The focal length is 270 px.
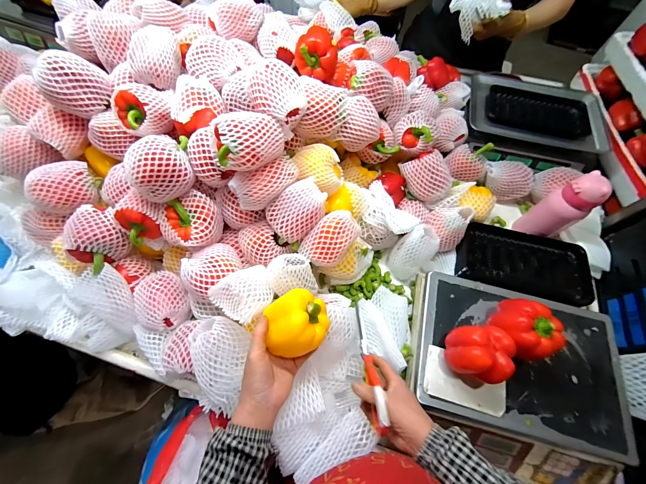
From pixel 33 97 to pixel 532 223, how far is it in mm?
1108

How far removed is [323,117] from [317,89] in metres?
0.048

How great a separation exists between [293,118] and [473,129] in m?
0.508

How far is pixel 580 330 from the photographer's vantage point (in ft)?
1.586

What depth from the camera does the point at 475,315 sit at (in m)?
0.488

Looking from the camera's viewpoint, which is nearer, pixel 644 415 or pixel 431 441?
pixel 431 441

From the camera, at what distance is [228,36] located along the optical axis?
0.612 m

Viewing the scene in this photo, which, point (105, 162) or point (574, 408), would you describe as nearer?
point (574, 408)

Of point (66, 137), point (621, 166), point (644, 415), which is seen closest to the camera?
point (644, 415)

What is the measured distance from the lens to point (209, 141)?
18.09 inches

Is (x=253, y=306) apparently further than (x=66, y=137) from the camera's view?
No

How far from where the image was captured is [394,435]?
15.25 inches

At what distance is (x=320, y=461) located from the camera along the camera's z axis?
0.380 m

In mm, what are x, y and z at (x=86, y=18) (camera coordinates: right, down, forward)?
(-477, -453, 555)

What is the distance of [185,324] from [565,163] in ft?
3.155

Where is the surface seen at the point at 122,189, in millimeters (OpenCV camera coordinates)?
(-408, -106, 560)

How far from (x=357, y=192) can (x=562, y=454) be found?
0.545 metres

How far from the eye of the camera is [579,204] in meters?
0.540

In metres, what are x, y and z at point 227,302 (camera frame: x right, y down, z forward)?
(-0.151, 0.095, 0.436)

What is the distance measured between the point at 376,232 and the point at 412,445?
0.361 metres

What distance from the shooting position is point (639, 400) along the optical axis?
0.438 m

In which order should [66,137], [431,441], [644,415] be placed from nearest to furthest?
1. [431,441]
2. [644,415]
3. [66,137]

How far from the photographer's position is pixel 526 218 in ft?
2.158
